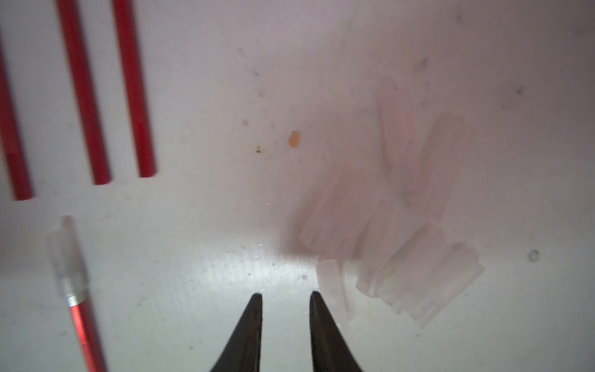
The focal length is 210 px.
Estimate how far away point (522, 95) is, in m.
0.093
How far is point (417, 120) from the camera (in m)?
0.101
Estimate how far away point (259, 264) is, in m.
0.128
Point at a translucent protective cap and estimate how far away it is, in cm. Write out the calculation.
Position in the image: (69, 269)
Edge pixels: (59, 229), (78, 303)
Span in pixels = √((78 − 59)² + (303 − 229)²) = 76 px
True span ≈ 5.5 cm
Distance = focal length × true span / span in pixels = 210 × 5.5 / 76 = 15.2 cm
